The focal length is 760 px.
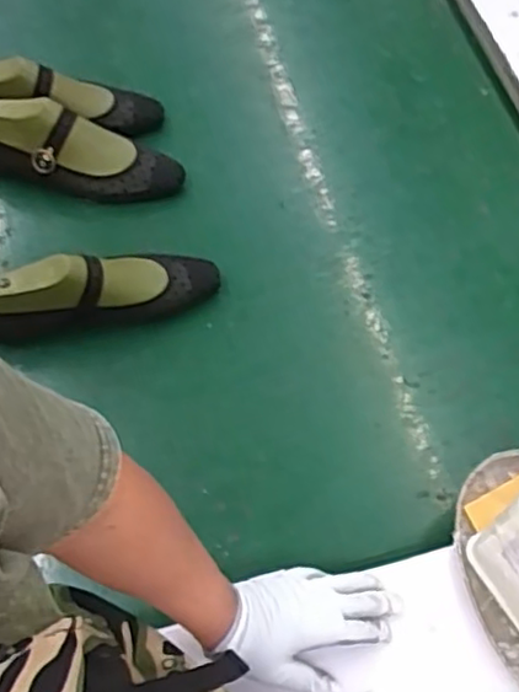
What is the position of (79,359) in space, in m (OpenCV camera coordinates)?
(-0.212, 0.019, 0.905)

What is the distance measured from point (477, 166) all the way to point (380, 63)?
0.267 m

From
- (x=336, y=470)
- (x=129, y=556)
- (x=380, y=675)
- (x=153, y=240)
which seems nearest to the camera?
(x=129, y=556)

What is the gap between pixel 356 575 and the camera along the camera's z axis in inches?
28.51

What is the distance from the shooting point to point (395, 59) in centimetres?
124.6

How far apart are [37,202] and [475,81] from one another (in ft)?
2.222

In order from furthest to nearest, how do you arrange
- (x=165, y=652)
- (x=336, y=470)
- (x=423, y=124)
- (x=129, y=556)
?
(x=423, y=124) > (x=336, y=470) > (x=165, y=652) > (x=129, y=556)

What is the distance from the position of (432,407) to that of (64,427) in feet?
1.842

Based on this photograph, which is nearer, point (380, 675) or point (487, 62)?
point (380, 675)

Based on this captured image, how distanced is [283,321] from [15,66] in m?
0.515

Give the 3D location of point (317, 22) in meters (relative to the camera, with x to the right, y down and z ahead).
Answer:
(0.097, -0.518, 1.282)

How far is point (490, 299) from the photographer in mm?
951

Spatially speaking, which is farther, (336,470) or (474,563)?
(336,470)

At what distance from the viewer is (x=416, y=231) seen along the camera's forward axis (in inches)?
40.44

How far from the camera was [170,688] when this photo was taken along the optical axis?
0.551 meters

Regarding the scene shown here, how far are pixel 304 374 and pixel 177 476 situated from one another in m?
0.196

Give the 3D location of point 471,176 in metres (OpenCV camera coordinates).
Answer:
(0.301, -0.236, 1.089)

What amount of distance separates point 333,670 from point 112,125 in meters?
0.796

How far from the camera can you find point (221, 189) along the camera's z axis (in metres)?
1.079

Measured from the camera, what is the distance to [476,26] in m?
1.221

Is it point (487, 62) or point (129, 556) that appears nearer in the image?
point (129, 556)

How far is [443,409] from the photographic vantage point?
884 millimetres

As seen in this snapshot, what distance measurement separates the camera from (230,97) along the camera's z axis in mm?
1174
